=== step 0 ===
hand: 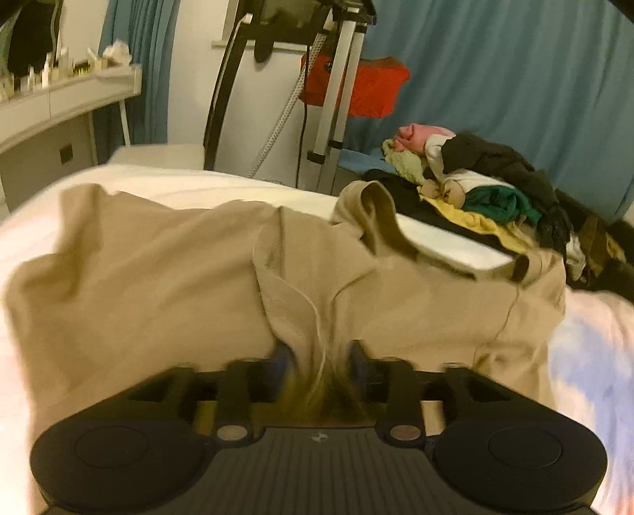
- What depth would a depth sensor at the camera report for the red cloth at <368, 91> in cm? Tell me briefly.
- About 76.1 cm.
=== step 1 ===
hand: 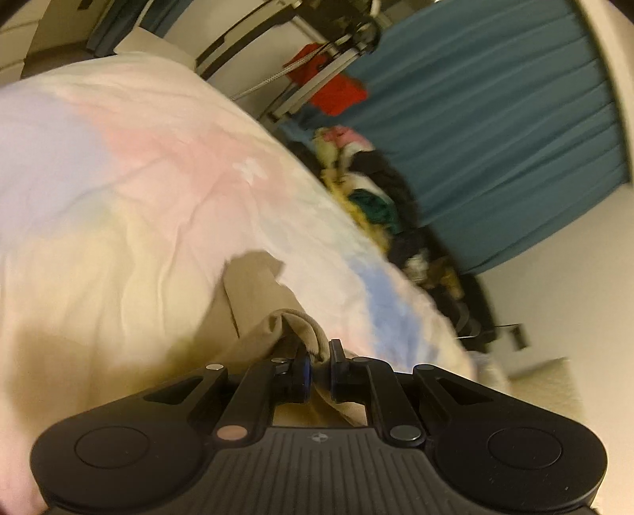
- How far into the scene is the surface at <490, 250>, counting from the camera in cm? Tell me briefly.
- It's roughly 191.8 cm from the lens.
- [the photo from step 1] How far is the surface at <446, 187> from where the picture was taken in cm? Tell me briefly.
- 162.8 cm.
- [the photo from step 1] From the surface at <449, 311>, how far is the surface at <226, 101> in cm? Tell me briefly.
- Estimated: 127.9 cm.
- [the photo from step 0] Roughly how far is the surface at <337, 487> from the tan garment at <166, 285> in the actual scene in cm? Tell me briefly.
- Approximately 14.2 cm.
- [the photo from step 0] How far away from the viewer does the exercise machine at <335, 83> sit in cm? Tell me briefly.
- About 61.9 cm from the camera.
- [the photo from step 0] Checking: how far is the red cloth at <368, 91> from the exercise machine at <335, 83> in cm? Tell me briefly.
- About 19.6 cm apart.
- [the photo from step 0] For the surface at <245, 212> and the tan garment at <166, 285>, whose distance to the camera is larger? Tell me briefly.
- The surface at <245, 212>.
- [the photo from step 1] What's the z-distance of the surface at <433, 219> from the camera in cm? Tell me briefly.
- 175.7 cm.
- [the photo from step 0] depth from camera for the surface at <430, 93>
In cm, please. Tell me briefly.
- About 99.1 cm from the camera.
